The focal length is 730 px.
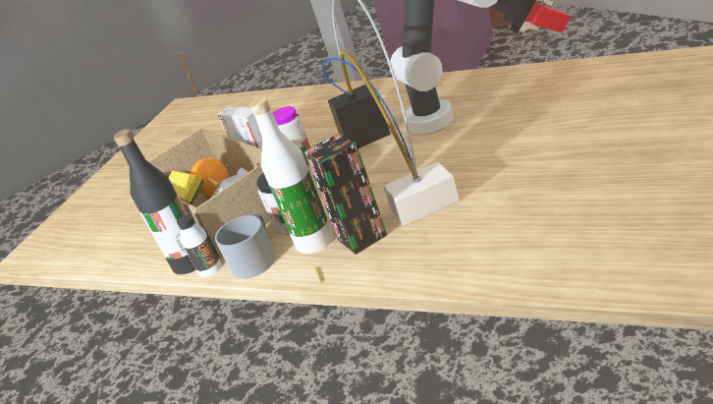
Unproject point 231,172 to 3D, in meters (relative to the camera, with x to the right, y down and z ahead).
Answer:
(-0.289, -0.068, 1.680)

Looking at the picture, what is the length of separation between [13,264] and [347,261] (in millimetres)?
844

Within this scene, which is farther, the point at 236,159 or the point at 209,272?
the point at 236,159

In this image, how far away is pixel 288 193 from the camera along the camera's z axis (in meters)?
1.279

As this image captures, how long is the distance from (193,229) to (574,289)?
678 millimetres

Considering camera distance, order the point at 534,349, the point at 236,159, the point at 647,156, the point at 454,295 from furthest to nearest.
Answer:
the point at 534,349 → the point at 236,159 → the point at 647,156 → the point at 454,295

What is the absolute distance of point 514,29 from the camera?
5.317 feet

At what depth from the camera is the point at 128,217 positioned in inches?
66.01

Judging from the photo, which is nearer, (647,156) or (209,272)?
(647,156)

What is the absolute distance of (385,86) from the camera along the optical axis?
1.850 meters

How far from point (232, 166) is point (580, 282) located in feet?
2.814

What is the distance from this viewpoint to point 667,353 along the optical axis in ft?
6.865

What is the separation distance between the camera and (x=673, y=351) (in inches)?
82.37

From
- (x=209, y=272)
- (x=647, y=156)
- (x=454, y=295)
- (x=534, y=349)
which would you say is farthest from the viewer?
(x=534, y=349)

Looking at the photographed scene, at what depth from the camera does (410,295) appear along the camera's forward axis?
1178mm

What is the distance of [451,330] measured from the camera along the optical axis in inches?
94.78

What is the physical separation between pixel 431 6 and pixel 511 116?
0.285 meters

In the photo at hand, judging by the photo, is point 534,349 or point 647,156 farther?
point 534,349

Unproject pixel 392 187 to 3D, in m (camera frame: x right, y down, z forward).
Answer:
(0.066, -0.027, 1.346)

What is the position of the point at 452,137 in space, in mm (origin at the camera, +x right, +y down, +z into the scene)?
(203, -137, 1550)

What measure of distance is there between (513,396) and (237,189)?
1.149m

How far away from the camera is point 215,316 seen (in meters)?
2.834

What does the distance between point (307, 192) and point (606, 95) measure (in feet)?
2.184
